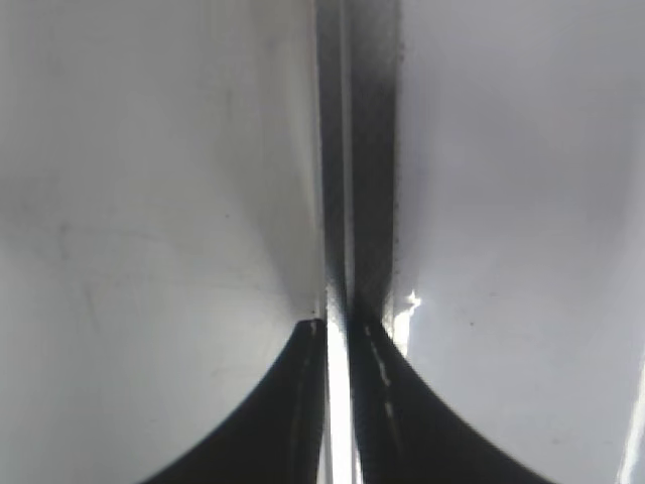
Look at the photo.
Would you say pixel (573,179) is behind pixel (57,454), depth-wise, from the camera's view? No
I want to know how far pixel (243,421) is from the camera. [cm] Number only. 7.6
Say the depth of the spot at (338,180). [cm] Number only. 11.3
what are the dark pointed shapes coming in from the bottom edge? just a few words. probably the gripper's fingers
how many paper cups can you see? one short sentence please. there are no paper cups in view.
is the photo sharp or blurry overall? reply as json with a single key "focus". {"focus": "blurry"}
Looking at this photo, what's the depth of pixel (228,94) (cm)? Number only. 10.8
